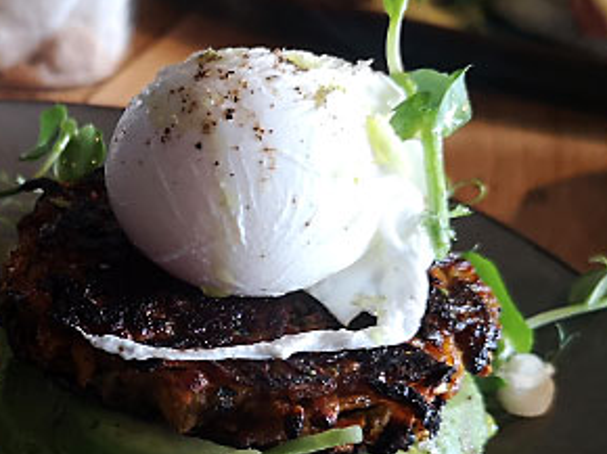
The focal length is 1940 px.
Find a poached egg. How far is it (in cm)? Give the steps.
Position in the image: (277, 195)
Edges: (130, 103), (428, 287)
Size in the image = sqrt((428 - 130)**2 + (287 - 103)**2) = 350 px
Real size ~ 6.5 cm
Depth = focal length * real size / size in the image = 1940 * 6.5 / 350 = 36.0 cm
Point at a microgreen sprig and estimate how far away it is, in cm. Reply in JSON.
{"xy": [419, 86], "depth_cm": 38.0}
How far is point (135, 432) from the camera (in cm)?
36.2
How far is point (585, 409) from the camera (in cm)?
41.1
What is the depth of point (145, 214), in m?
0.366
